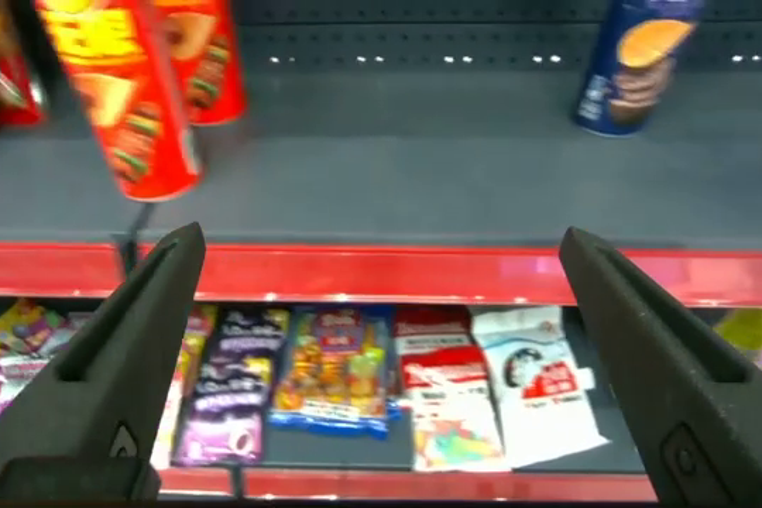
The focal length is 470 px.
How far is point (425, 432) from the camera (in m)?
0.63
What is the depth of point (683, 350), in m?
0.09
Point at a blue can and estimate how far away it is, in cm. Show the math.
Location: (648, 27)
Edge pixels: (596, 41), (669, 76)
Size in the image = √((669 − 596)² + (76 − 41)²) = 81 px
Real size ≈ 6.5 cm
Distance = focal length × real size / size in the image = 470 × 6.5 / 81 = 37.7 cm
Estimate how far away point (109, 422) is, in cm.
7.5
